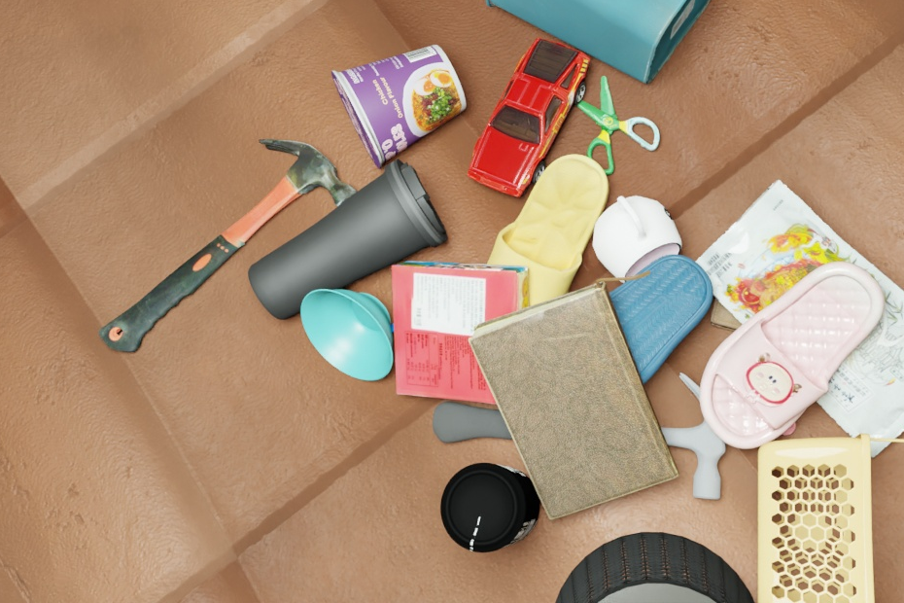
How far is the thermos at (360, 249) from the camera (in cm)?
99.7
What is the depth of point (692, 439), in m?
0.934
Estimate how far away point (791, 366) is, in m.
0.854
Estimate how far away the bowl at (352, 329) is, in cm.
98.2
